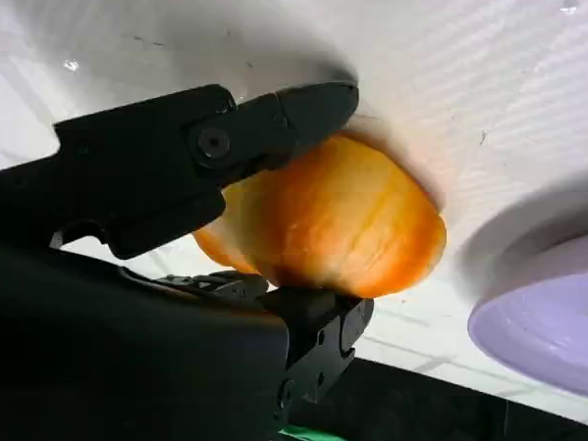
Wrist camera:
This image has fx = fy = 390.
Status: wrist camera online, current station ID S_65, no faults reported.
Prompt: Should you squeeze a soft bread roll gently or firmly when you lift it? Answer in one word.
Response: Gently

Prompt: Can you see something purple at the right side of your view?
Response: Yes, there is a light purple object at the right edge.

Prompt: Depth reading at the spot located at (549, 321)?
Response: 20.2 centimeters

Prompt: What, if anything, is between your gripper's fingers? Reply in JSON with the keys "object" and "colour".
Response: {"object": "bread-like item", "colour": "orange-brown"}

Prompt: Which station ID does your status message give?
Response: The station ID is S_65.

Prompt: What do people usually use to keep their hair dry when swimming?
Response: A swimming cap

